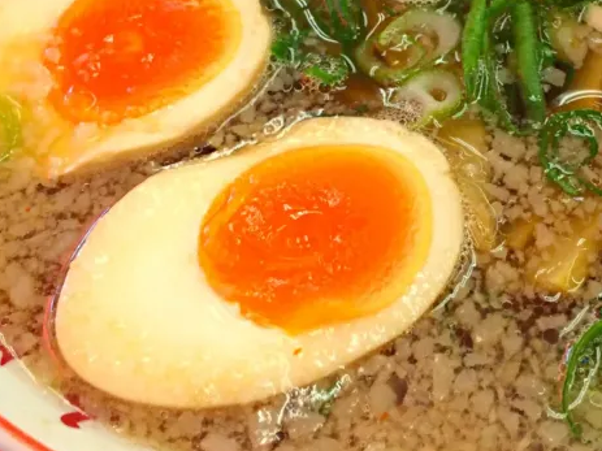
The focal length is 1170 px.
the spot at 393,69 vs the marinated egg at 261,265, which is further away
Measured from the camera, the farther of the spot at 393,69 and the marinated egg at 261,265 is the spot at 393,69.
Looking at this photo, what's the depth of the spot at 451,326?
The distance from the camera to the spot at 451,326 is 15.4 centimeters.
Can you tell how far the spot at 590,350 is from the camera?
Looking through the camera, the spot at 590,350 is about 14.9 centimeters away.
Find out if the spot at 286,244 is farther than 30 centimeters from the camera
no
